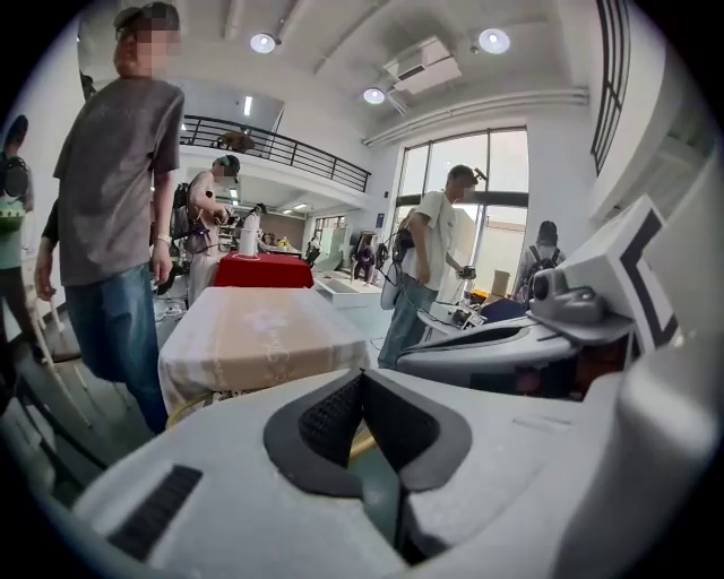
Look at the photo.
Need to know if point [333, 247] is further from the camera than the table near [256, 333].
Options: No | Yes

Yes

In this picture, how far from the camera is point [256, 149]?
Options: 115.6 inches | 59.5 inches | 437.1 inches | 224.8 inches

115.6 inches

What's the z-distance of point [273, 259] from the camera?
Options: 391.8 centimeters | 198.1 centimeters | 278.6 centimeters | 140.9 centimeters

140.9 centimeters

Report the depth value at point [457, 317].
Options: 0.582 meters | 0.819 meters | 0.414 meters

0.819 meters

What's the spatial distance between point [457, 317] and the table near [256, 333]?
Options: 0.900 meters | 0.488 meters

0.900 meters

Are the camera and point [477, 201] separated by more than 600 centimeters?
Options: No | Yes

No

